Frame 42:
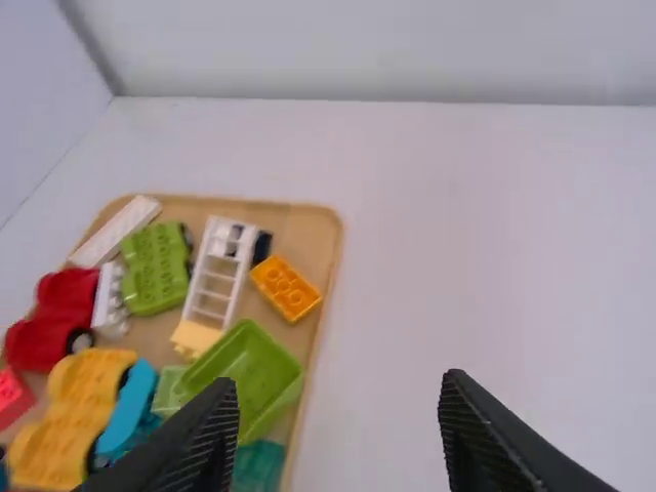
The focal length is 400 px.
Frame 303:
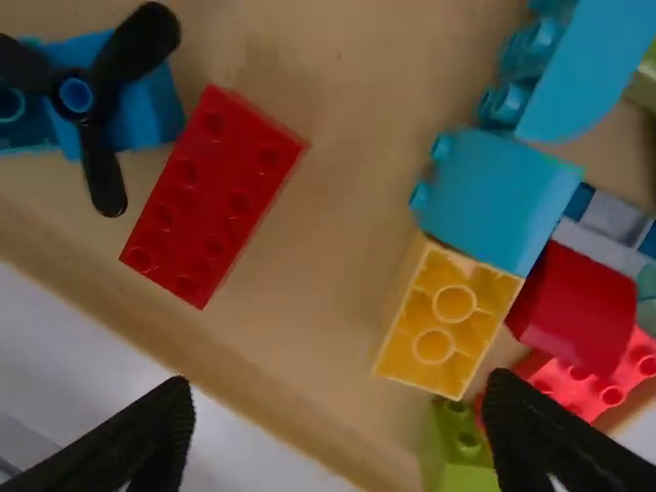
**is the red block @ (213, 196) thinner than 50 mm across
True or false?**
true

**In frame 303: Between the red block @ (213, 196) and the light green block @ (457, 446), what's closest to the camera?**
red block

